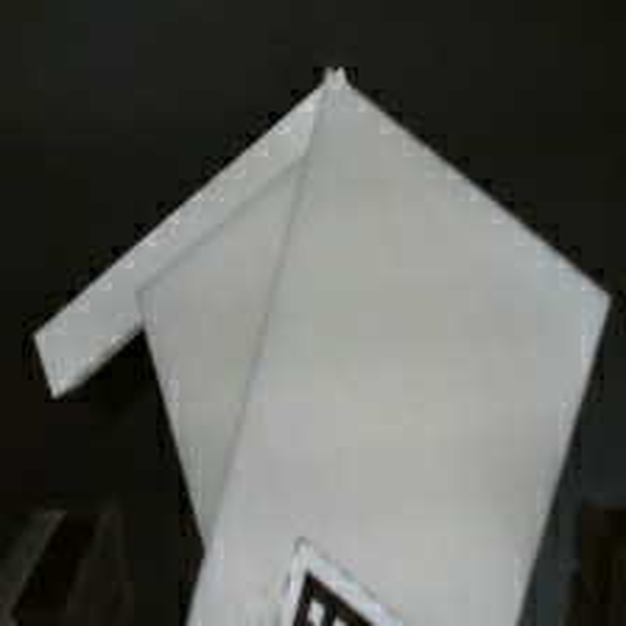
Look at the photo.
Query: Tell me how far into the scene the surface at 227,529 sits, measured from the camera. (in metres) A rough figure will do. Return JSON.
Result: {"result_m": 0.09}
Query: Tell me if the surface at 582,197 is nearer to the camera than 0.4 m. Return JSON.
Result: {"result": true}
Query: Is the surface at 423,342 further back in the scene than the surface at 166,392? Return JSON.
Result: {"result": false}
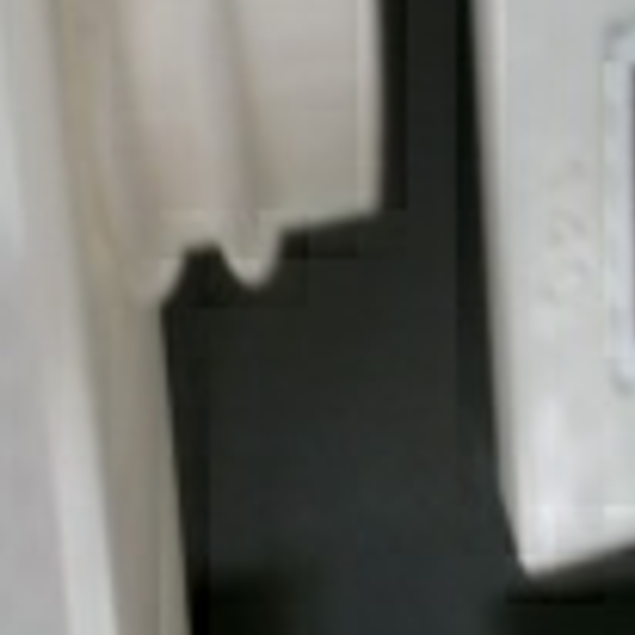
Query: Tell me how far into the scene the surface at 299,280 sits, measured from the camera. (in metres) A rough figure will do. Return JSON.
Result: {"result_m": 0.13}
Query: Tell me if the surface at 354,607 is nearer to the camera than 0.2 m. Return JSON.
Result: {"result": true}
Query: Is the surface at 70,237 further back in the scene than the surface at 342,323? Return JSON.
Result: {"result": false}
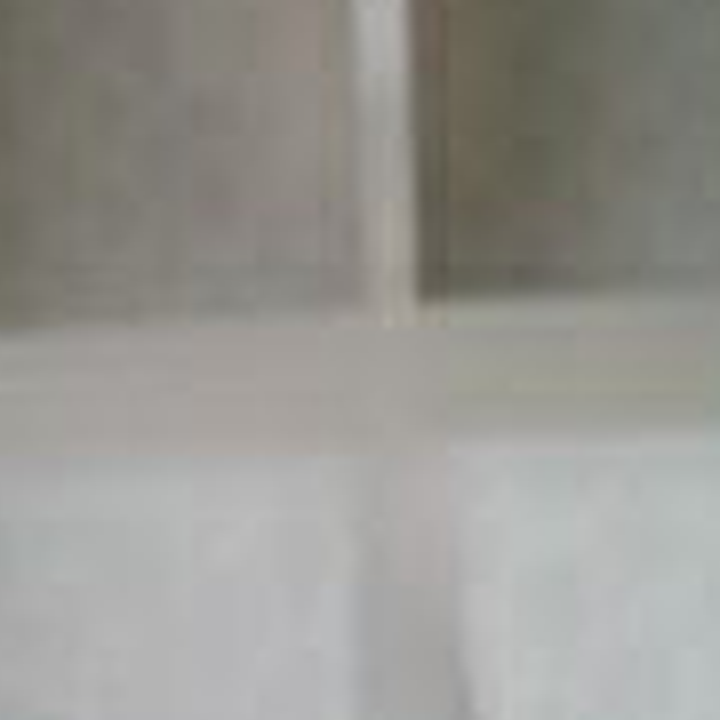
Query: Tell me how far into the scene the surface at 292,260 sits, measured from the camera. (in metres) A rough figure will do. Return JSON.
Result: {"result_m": 0.14}
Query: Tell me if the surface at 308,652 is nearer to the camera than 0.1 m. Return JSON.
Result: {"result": true}
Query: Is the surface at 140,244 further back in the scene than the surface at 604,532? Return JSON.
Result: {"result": true}
